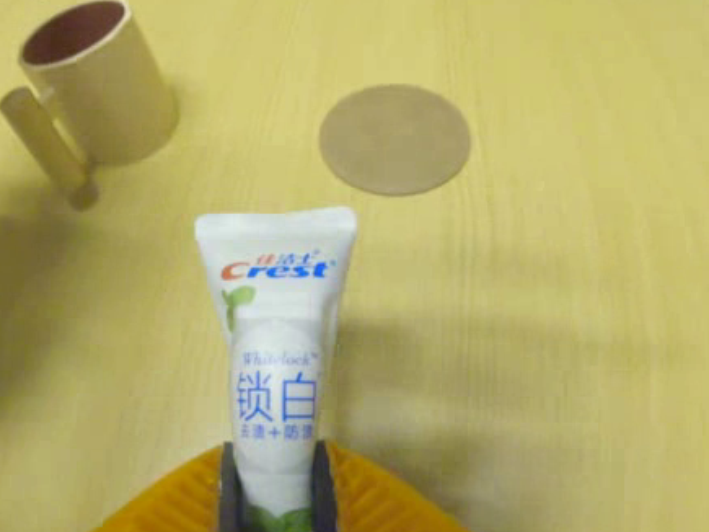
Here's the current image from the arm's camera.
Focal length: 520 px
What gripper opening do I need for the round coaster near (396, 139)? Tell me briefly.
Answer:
Approximately 0.09 m.
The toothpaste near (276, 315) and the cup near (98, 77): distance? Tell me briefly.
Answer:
Just about 0.20 m.
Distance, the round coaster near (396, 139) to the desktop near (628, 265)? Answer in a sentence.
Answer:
I'd say 0.15 m.
